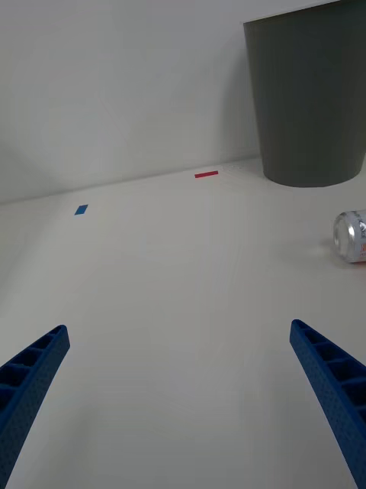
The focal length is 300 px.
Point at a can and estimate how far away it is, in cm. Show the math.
Position in the image: (353, 238)
Edge pixels: (349, 211), (349, 263)
Apparent size = 263 − 211 = 52 px
Actual size ≈ 5.3 cm
Depth = focal length × actual size / apparent size = 300 × 5.3 / 52 = 30.6 cm
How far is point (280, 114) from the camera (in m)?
0.423
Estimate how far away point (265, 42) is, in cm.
37.4
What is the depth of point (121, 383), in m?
0.249
